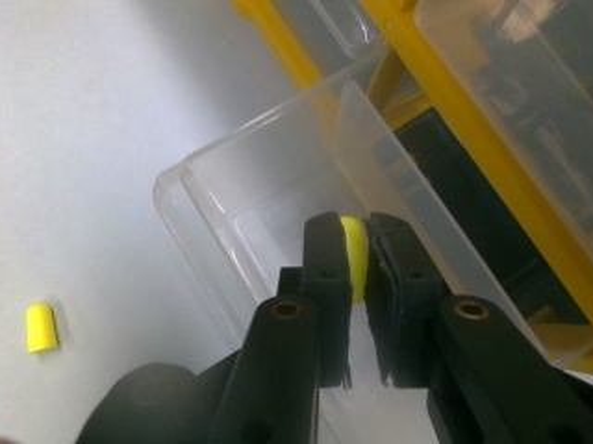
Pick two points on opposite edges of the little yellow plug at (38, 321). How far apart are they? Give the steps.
Actual size: about 2.4 cm
Opposite edges: (35, 305), (44, 350)
Size in the image = sqrt((44 - 35)^2 + (350 - 305)^2) = 46 px
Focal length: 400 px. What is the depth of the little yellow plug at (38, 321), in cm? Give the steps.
Distance = focal length * actual size / size in the image = 400 * 2.4 / 46 = 20.9 cm
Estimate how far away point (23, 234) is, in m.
0.22
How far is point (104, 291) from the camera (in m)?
0.22
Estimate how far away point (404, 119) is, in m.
0.23
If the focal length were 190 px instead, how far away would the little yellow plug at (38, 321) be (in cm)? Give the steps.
Distance = focal length * actual size / size in the image = 190 * 2.4 / 46 = 9.9 cm
